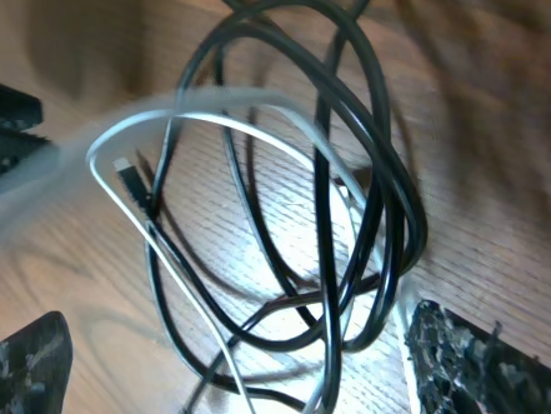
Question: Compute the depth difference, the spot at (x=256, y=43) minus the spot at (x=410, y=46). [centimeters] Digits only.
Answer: 2.6

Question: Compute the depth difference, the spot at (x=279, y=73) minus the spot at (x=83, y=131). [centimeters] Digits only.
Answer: -6.6

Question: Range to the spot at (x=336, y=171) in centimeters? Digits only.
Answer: 16.5

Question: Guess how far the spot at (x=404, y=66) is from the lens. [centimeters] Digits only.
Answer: 14.7

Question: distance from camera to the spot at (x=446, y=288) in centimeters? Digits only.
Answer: 15.6

